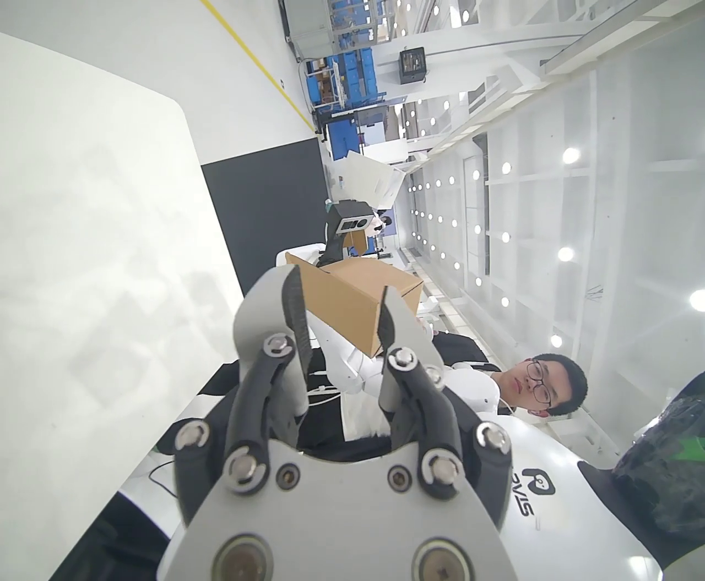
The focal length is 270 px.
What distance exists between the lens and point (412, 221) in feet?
26.077

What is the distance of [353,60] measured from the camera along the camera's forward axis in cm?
519.0

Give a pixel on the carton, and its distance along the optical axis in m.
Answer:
[352,300], 0.301 m

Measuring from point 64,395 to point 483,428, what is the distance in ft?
1.482

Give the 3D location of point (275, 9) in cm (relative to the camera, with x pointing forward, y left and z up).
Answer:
(381.5, 109.2, 448.4)

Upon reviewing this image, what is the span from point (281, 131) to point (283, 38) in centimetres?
217.7

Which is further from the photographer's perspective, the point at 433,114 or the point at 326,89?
the point at 433,114

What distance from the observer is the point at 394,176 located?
1.231 meters

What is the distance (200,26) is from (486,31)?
5375 millimetres

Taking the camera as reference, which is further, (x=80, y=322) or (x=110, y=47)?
(x=110, y=47)

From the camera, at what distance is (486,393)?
1.631ft

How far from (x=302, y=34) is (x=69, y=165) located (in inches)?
232.18

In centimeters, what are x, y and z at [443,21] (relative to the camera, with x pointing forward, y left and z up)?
(486.2, -197.8, 546.6)

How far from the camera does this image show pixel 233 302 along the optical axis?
696mm

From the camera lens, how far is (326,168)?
123.3cm

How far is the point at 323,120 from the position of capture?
586.1cm

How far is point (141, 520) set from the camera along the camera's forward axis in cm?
67.1

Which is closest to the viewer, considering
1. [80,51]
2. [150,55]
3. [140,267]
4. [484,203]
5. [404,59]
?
[140,267]
